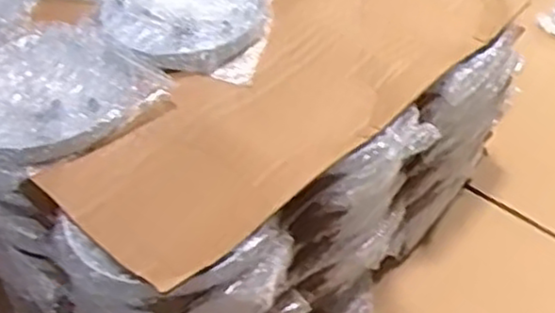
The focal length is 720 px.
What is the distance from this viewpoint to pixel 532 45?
2.769 ft

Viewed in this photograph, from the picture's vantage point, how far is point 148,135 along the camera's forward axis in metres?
0.521

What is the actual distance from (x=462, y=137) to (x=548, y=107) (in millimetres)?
199

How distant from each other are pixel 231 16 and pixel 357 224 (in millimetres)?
202

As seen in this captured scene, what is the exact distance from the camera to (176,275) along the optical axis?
43.5 centimetres

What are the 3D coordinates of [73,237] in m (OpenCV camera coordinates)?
(-0.129, 0.051, 0.455)

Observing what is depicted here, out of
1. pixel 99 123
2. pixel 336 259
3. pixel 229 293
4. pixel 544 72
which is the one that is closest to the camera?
pixel 229 293

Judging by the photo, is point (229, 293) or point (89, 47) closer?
point (229, 293)

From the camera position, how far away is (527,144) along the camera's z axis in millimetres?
728

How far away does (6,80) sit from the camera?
0.551 m

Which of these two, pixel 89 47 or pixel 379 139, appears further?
pixel 89 47

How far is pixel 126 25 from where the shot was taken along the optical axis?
0.585 metres

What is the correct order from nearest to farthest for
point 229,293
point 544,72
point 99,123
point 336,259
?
point 229,293, point 99,123, point 336,259, point 544,72

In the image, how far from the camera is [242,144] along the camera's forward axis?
508 millimetres

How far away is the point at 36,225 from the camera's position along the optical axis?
535 mm

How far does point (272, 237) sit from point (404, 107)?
14.2cm

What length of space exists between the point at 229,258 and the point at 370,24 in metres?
0.264

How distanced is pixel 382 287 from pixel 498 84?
7.84 inches

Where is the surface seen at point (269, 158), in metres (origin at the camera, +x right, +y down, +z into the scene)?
(-0.006, 0.002, 0.496)

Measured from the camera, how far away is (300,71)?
56.8cm

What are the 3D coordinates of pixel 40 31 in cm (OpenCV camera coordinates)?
(-18.8, -9.9, 57.5)

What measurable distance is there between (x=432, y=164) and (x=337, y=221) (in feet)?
0.398

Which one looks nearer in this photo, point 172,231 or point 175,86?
point 172,231
